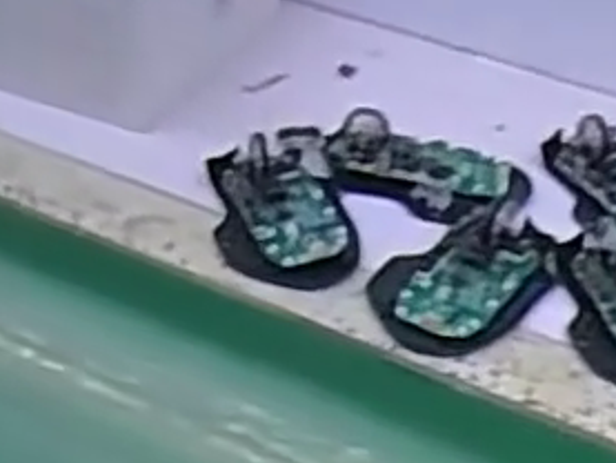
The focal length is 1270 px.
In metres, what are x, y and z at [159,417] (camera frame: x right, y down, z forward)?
(-0.067, 0.083, 0.568)

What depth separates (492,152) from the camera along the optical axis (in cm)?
75.7

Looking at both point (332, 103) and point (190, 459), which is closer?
point (190, 459)

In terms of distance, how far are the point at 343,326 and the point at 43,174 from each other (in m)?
0.199

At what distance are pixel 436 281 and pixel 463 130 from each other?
171 mm

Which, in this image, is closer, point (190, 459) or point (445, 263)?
point (190, 459)

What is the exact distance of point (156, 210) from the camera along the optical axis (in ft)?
2.230

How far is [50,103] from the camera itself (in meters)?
0.775

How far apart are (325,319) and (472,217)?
0.106 meters

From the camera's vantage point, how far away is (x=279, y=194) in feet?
2.246

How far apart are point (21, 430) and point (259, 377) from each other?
0.110 m

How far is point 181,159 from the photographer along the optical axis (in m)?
0.711

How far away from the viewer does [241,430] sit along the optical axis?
0.563 m

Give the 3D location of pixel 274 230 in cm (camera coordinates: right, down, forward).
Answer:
(-1.7, 0.0, 65.8)

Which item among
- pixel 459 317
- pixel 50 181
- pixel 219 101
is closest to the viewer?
pixel 459 317

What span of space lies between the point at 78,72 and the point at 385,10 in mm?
230

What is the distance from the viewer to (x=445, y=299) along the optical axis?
2.057 ft

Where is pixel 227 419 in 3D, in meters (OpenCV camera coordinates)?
(-0.036, 0.084, 0.567)

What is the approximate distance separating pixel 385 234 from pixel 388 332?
80 millimetres

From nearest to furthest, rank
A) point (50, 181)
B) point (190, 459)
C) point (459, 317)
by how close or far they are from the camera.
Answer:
1. point (190, 459)
2. point (459, 317)
3. point (50, 181)

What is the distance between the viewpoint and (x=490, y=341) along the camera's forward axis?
2.015 ft

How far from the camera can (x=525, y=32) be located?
0.869 m

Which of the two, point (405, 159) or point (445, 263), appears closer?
point (445, 263)
